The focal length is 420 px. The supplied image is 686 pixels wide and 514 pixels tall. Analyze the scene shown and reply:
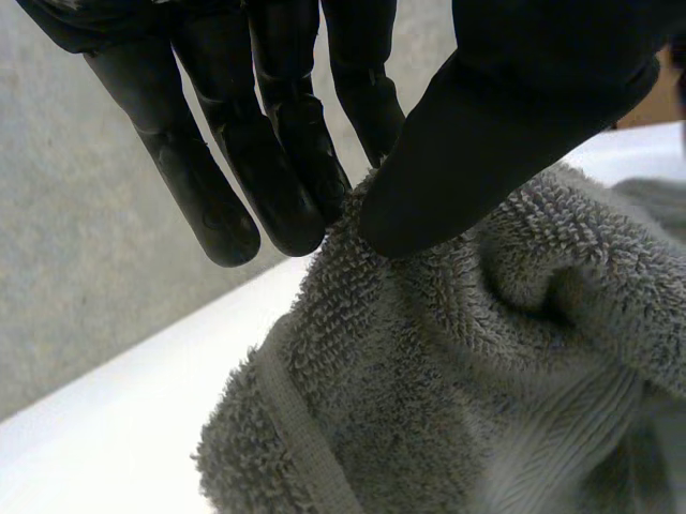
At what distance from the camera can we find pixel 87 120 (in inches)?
23.65

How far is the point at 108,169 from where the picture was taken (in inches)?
24.47

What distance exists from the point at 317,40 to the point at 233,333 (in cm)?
54.5

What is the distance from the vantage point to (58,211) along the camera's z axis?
59.6 cm

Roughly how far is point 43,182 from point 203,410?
0.403m

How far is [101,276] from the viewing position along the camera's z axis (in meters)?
0.633

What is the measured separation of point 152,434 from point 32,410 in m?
0.274

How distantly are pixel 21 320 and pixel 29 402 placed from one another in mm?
121

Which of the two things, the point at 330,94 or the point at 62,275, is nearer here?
the point at 62,275

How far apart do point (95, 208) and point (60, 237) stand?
63 mm

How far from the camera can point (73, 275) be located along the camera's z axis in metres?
0.615

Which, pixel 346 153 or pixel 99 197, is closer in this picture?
pixel 99 197

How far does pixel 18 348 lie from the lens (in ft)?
1.940

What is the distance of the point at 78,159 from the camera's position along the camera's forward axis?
601mm

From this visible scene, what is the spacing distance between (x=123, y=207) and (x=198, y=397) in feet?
1.093

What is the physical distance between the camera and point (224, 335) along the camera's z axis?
0.599 m

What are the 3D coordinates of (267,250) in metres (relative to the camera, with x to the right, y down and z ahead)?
(-0.139, -0.019, 0.763)

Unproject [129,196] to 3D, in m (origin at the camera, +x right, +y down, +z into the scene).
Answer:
(-0.328, -0.098, 0.640)

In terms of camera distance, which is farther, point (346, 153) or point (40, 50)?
point (346, 153)

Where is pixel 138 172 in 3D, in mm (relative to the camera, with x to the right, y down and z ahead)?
(-315, -135, 643)

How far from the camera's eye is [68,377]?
2.047 ft
